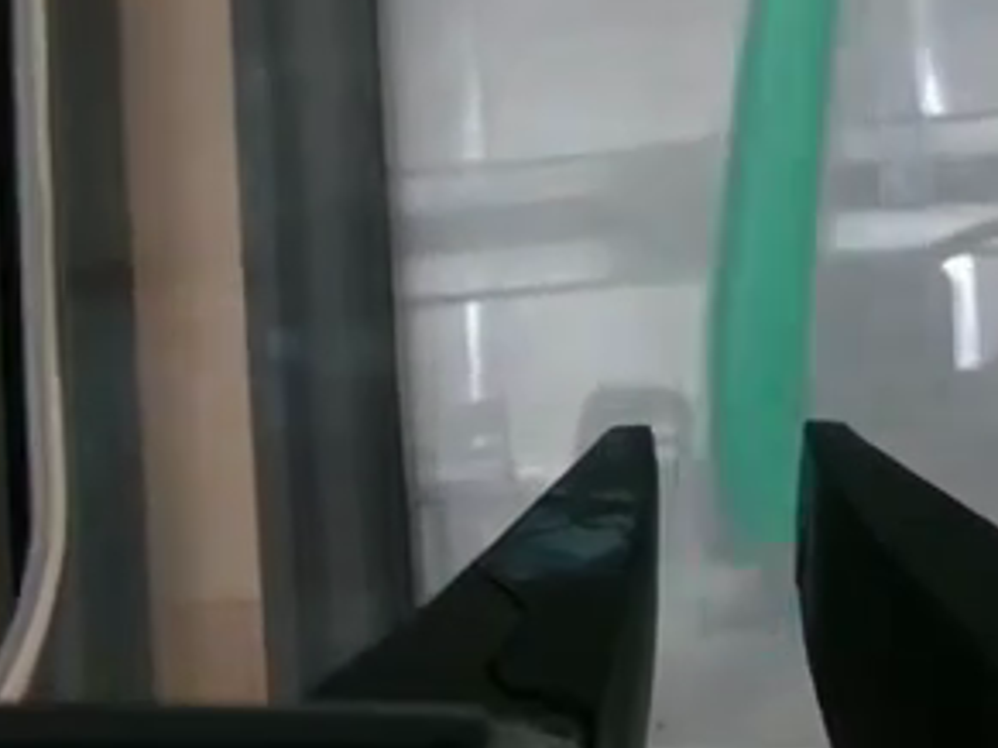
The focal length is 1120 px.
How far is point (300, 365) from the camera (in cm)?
19.1
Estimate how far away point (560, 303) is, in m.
0.20
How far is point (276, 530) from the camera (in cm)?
18.7
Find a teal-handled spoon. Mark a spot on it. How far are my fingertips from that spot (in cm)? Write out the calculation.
Where the fingertips would meet: at (709, 485), depth ≈ 11.0 cm
Teal-handled spoon: at (776, 180), depth ≈ 19.0 cm
Forward = object depth - fingertip depth = 19.0 - 11.0 = 8.0 cm
Right of the fingertips ≈ 1.9 cm
Down from the fingertips ≈ -3.8 cm
Total distance = √(forward² + right² + down²) = √(8.0² + 1.9² + (-3.8)²) = 9.1 cm
